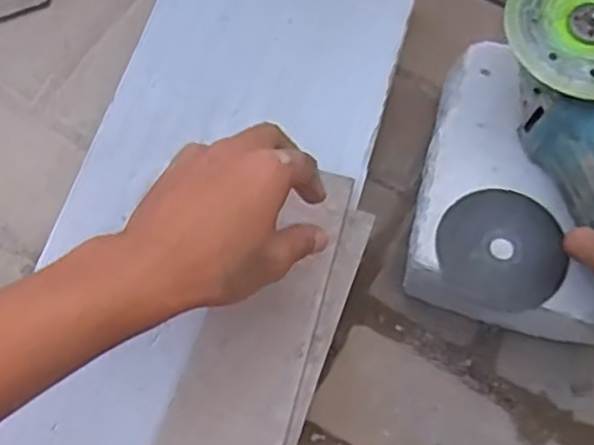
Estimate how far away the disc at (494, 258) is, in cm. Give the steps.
Edges: (437, 257), (568, 258)
True size ≈ 9.3 cm
Size in pixels = sqrt((568 - 437)^2 + (258 - 257)^2) = 131 px
Focal length ≈ 710 px
Depth = focal length * true size / size in pixels = 710 * 9.3 / 131 = 50.4 cm
